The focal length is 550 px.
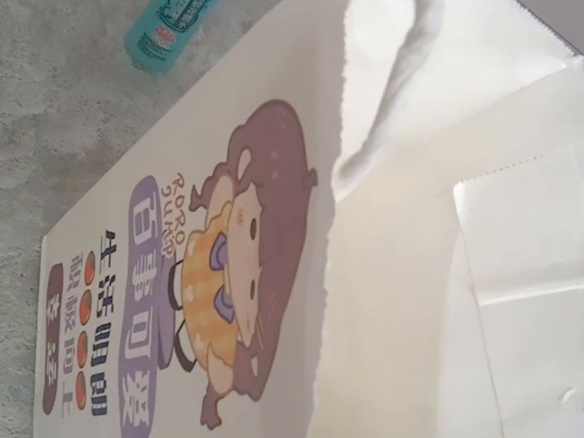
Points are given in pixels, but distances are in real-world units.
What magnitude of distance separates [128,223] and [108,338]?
1.58 inches

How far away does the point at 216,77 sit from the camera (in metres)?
0.152

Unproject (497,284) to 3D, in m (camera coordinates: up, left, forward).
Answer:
(-0.025, -0.084, 0.223)

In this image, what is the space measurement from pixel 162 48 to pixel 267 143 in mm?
276

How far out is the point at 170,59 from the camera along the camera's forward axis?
38.7 cm

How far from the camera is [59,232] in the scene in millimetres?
289

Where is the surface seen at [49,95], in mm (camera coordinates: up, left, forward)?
(74, 157, 354)

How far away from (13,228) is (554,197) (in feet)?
0.944

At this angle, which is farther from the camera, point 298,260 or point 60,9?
point 60,9

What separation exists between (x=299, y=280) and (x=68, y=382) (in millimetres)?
176

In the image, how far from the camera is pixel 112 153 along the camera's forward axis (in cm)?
36.9

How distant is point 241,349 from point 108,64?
314mm

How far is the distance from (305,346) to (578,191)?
152mm

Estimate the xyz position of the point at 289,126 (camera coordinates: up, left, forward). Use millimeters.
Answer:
(18, 1, 119)

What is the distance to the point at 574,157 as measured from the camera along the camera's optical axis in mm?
207

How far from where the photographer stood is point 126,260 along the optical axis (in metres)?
0.195

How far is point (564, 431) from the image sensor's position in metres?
0.203

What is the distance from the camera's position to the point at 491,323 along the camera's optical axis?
22.3cm

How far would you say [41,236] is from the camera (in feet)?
1.082
